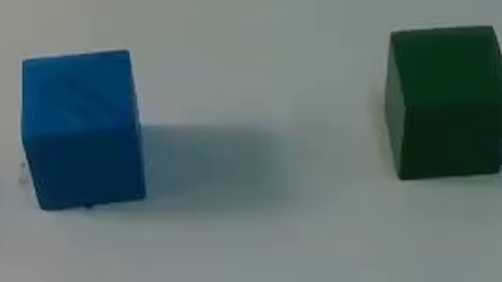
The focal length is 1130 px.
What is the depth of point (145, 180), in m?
0.53
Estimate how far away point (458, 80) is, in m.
0.50
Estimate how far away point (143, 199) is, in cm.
52.5
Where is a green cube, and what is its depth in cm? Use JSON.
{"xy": [447, 101], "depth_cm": 49.5}
